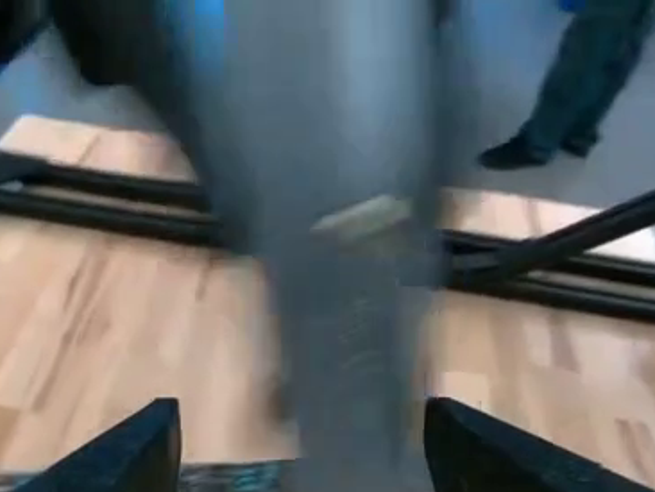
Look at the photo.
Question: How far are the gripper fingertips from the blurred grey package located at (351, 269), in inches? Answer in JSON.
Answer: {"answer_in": 1.5}

